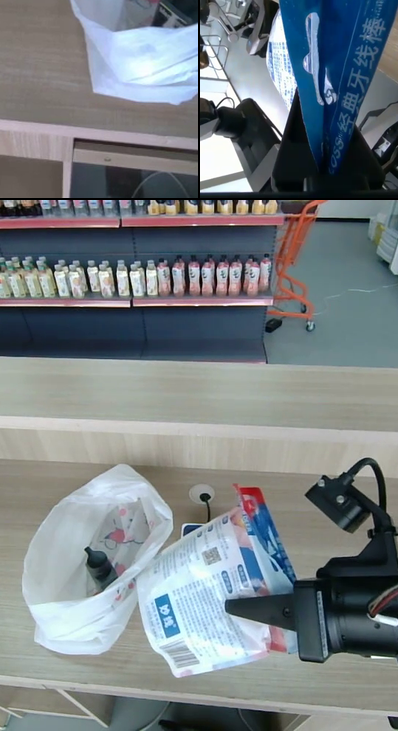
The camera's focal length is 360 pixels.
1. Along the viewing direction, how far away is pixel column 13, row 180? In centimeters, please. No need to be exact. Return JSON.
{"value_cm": 102}
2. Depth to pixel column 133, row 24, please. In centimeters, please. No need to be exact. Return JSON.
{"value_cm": 58}
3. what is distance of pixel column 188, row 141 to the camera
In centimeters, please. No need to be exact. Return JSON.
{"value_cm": 49}
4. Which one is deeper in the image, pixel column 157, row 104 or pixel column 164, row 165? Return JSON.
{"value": "pixel column 164, row 165"}
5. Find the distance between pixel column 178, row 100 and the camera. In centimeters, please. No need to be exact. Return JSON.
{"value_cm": 47}
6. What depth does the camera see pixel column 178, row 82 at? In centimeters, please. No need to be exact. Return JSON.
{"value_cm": 47}
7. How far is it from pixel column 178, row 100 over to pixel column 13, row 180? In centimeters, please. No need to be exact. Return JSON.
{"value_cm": 68}
